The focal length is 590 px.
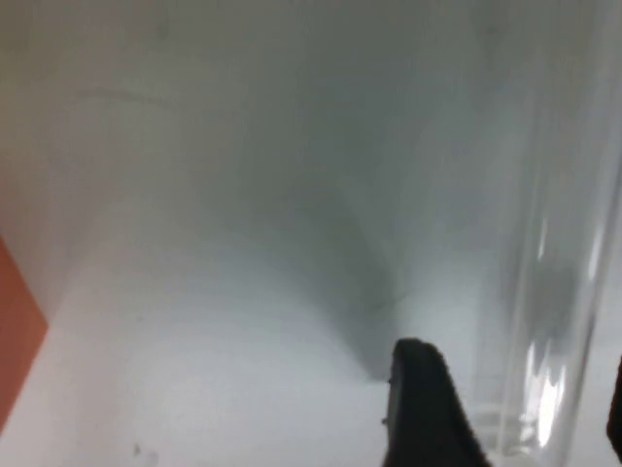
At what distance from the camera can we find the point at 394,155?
0.114 metres

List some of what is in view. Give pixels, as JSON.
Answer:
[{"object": "clear test tube", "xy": [549, 293]}]

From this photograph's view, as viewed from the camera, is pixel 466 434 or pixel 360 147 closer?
pixel 466 434

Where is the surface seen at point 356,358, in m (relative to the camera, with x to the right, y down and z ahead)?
(0.011, 0.026, 0.128)

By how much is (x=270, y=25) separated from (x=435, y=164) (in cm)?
4.1

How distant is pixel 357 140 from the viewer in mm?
112

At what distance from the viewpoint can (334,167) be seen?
11.4 centimetres

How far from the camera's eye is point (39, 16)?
101 mm

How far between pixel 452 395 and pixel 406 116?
0.052 metres

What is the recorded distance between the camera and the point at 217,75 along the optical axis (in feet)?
0.348

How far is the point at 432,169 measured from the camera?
11.5 centimetres

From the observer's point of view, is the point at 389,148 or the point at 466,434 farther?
the point at 389,148

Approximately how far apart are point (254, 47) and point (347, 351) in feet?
0.214

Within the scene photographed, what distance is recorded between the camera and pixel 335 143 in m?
0.112

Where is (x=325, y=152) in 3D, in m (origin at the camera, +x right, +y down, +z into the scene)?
(0.004, -0.017, 0.112)

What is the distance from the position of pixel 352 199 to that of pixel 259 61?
31 millimetres

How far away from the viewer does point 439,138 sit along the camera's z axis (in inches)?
4.45
